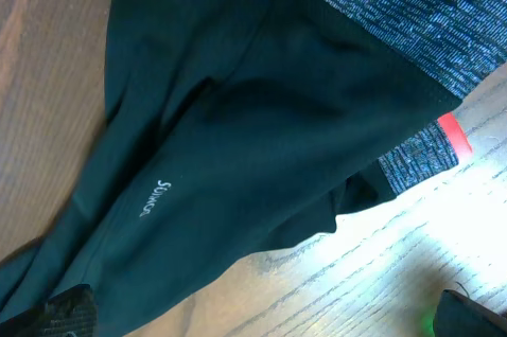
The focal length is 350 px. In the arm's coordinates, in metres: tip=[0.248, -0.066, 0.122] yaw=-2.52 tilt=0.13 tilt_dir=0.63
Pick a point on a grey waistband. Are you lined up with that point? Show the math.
Grey waistband: pixel (470, 48)
Where the gripper would land: (295, 154)
Offset right in the image ≈ 0.065 m
Offset up in the image ≈ 0.067 m
Image right, in the arm's axes = (cos(yaw), sin(yaw)) = (cos(-2.52), sin(-2.52)) = (-0.813, -0.582)
Image up, in the arm's axes = (-sin(yaw), cos(yaw)) = (0.582, -0.813)
Move = offset right × image right + offset up × image up = 0.065 × (-0.813, -0.582) + 0.067 × (0.582, -0.813) = (-0.014, -0.092) m
Goal = tip + move = (0.248, -0.066) + (-0.014, -0.092) = (0.234, -0.158) m
Distance to move = √((-0.014)² + (-0.092)²) = 0.093 m
Lined up (within 0.02 m)? 0.093 ≥ 0.02, so no
